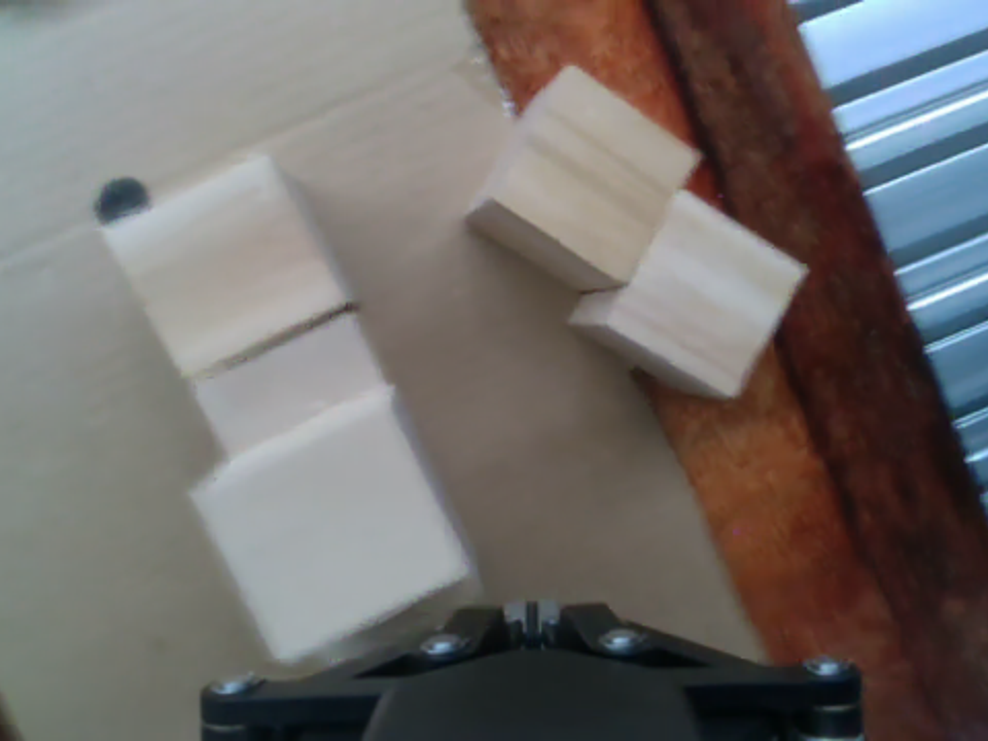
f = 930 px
(1) In this gripper camera view, is the tiny wooden cube at <221, 256> too wide to fit between fingers that open to 11 centimeters? Write 1 for yes and 0 for no.
Solution: 0
(2) To be centred horizontally in the shot, must the tiny wooden cube at <221, 256> move to the right or to the left?
Solution: right
(3) Which horizontal direction does the tiny wooden cube at <221, 256> take toward the small block at <591, 171> in this image, right or left?
Solution: right
